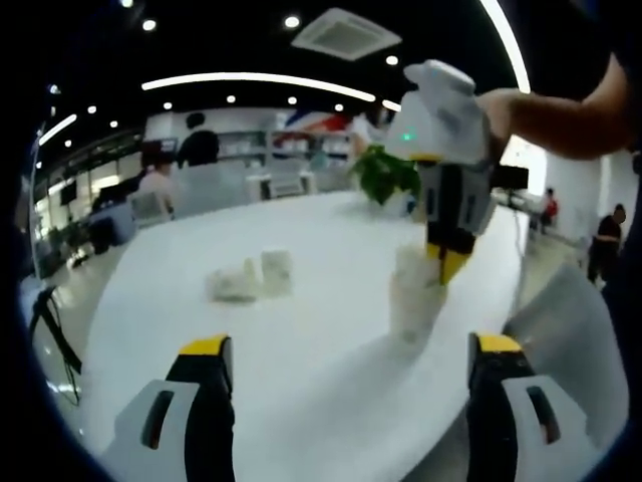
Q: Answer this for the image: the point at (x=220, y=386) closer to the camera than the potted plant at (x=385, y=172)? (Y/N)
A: Y.
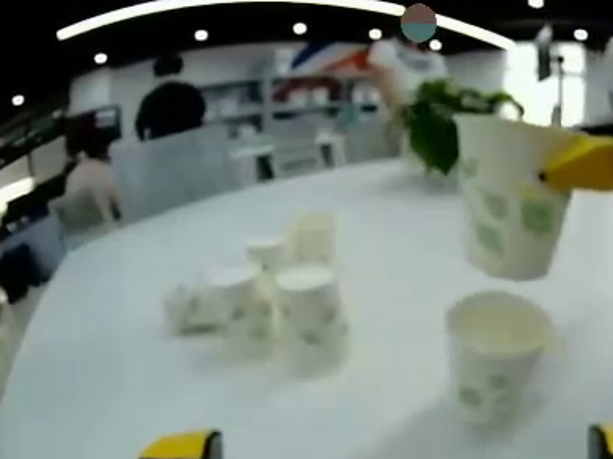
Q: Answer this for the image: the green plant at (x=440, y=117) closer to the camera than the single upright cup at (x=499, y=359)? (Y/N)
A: N.
